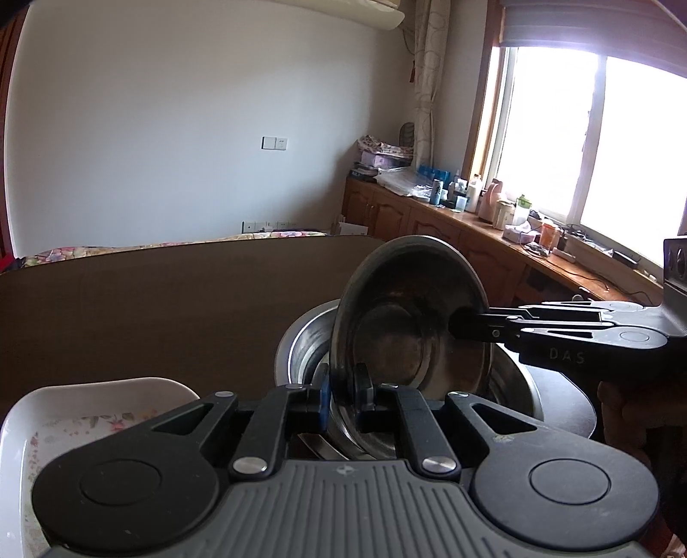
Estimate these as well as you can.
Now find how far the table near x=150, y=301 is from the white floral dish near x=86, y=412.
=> About 17.2 cm.
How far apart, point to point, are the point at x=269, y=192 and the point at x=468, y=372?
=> ~205.6 cm
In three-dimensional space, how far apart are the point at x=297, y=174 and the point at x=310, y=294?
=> ~189.5 cm
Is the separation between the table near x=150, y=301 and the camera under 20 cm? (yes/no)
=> No
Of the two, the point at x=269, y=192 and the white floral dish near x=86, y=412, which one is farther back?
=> The point at x=269, y=192 sits farther back.
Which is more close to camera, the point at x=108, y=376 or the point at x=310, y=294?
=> The closer one is the point at x=108, y=376.
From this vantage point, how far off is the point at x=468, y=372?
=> 19.3 cm from the camera.
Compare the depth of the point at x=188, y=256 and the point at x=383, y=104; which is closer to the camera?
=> Should be the point at x=188, y=256.
